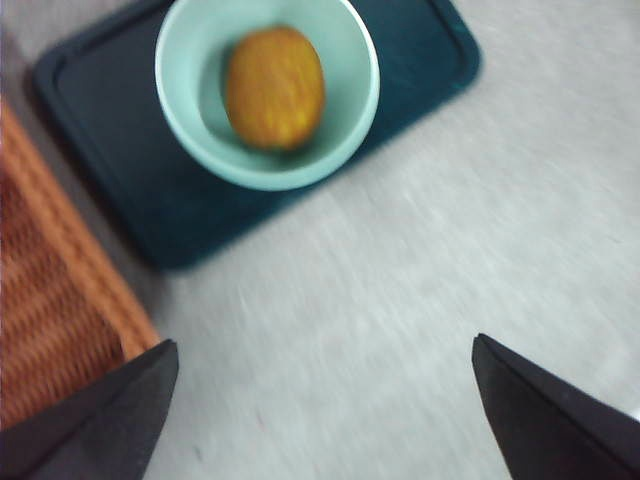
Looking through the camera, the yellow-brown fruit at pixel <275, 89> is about 26.3 cm away.
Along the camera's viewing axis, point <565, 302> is 32.2 cm out.
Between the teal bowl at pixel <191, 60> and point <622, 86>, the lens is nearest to the teal bowl at pixel <191, 60>.
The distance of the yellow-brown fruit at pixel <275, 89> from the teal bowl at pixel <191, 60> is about 5.3 cm.
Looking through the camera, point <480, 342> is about 11.7 cm away.
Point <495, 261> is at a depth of 31.8 cm.
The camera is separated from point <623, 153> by 33.3 cm.
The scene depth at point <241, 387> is 29.7 cm.
